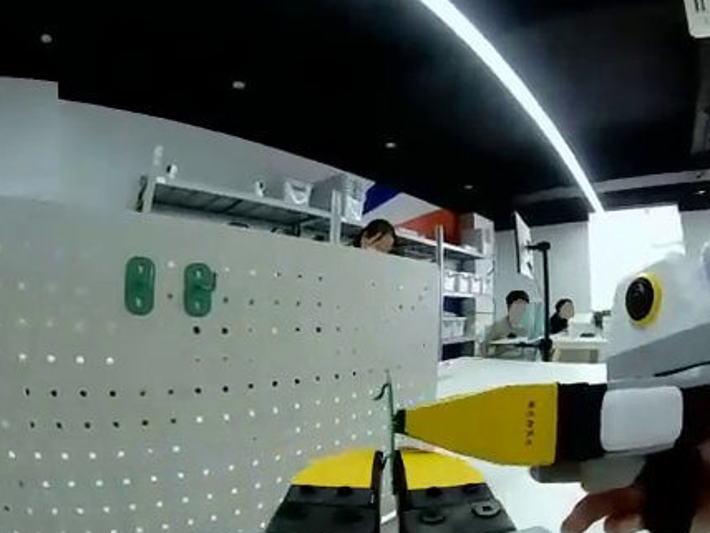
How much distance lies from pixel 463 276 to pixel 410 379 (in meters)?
4.159

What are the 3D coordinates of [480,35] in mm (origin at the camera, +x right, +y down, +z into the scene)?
(697, -1362, 1633)

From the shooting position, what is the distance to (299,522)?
6.2 centimetres

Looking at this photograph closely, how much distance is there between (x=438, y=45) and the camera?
6.773 feet

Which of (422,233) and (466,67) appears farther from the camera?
(422,233)

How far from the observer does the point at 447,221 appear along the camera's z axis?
5159 millimetres

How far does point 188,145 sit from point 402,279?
9.170ft

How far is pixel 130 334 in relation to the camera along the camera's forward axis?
8.95 inches

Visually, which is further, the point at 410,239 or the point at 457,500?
the point at 410,239

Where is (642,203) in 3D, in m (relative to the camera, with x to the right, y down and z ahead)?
(4.578, -1.096, 4.171)

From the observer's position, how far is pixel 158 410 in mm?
234

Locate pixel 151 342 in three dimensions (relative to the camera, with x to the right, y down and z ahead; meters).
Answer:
(-0.161, 0.057, 0.239)

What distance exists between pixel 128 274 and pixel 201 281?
6.4cm

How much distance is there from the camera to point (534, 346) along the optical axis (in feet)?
6.469

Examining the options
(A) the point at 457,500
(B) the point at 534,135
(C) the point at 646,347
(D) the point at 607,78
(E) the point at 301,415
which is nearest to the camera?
(A) the point at 457,500

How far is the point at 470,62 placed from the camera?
2216 millimetres

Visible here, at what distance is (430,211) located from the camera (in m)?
4.937

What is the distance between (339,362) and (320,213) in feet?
8.431

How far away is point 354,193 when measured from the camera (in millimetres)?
3167

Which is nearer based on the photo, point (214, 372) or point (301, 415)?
point (214, 372)

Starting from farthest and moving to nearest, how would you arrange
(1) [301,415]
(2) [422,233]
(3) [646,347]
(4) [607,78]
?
(2) [422,233], (4) [607,78], (1) [301,415], (3) [646,347]

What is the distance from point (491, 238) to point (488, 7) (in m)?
4.056

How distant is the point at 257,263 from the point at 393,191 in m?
4.274
